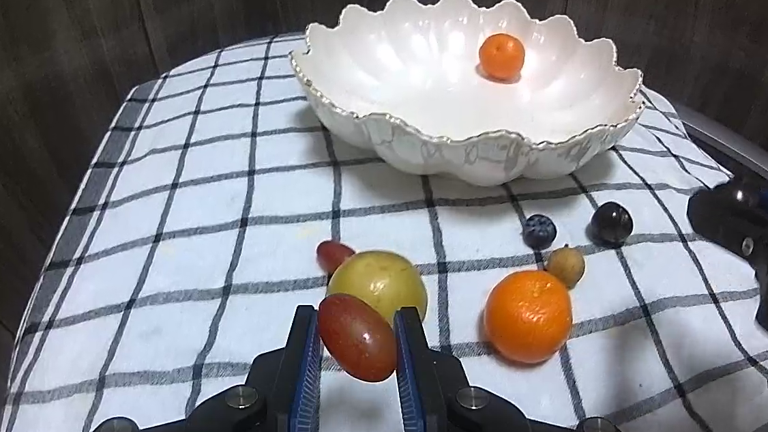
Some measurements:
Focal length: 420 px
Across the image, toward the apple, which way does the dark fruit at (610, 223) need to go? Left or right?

left

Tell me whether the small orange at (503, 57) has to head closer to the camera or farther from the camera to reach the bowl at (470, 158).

closer

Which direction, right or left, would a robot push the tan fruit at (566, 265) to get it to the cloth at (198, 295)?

left

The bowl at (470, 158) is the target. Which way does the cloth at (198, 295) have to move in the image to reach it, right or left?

right

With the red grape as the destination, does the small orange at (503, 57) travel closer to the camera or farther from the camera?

closer

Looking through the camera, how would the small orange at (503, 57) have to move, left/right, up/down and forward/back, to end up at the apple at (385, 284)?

left: 126 millimeters, down: 177 millimeters, back: 181 millimeters

